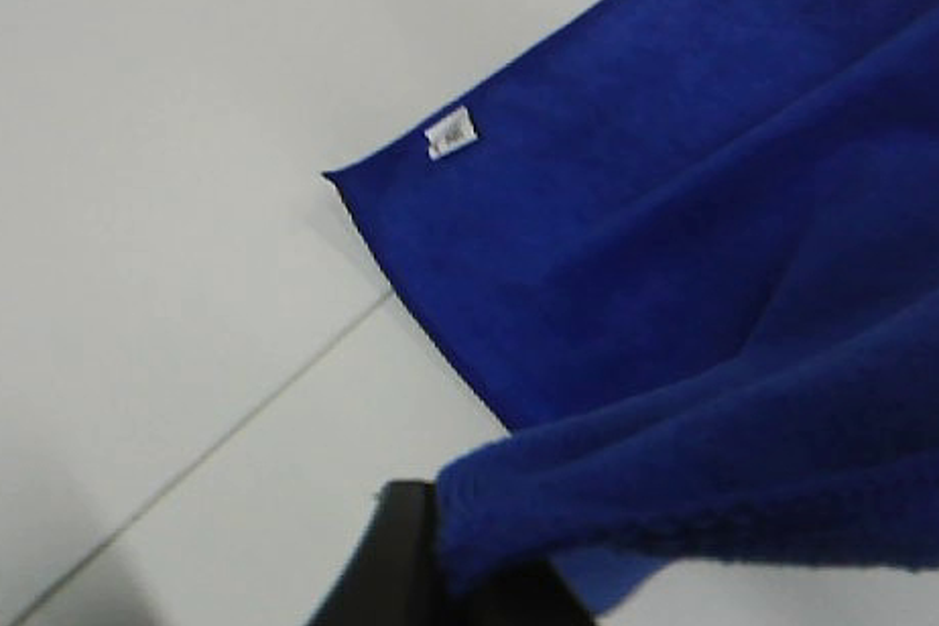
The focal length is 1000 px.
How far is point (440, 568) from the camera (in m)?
0.097
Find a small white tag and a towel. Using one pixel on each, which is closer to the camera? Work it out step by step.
Small white tag: pixel (452, 137), depth ~ 52.7 cm
Towel: pixel (767, 314), depth ~ 44.1 cm
Comparison: 44.1 < 52.7
Closer to the camera: towel
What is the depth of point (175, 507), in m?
0.517
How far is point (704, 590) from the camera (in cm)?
42.2
